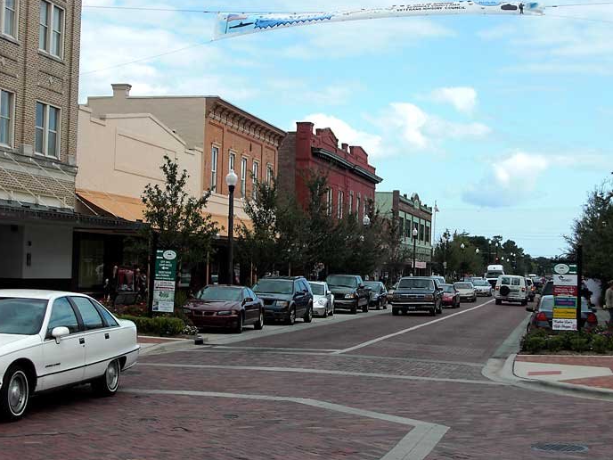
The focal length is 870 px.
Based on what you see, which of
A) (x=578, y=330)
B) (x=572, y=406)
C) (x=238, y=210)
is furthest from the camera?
(x=238, y=210)

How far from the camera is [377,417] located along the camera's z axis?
11.5 m

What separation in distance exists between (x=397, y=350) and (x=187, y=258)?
288 inches

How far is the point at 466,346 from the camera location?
944 inches

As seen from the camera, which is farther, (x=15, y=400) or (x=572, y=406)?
(x=572, y=406)

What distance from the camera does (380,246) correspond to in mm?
58483

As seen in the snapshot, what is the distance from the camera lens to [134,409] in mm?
11539

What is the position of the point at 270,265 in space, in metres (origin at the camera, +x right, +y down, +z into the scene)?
(-1.55, 1.51, 37.32)

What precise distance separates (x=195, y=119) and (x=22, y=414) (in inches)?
1335

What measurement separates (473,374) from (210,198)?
27.2 m

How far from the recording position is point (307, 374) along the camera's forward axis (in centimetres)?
1611

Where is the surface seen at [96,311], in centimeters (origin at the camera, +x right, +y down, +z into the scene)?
(-301, 117, 1248)

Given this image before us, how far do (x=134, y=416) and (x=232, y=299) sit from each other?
49.4ft

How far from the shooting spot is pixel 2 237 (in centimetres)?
2871

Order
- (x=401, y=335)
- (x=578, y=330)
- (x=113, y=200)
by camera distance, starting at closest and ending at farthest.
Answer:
(x=578, y=330)
(x=401, y=335)
(x=113, y=200)

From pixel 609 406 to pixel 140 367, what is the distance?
848cm

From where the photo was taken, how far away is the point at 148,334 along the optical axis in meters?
22.8

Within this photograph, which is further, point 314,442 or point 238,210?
point 238,210

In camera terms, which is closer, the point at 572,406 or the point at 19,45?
the point at 572,406

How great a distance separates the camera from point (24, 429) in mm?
9791

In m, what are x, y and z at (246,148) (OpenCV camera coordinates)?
(-3.36, -4.55, 48.45)

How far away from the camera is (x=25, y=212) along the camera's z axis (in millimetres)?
23797

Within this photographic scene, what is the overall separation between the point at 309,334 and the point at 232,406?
1495 cm
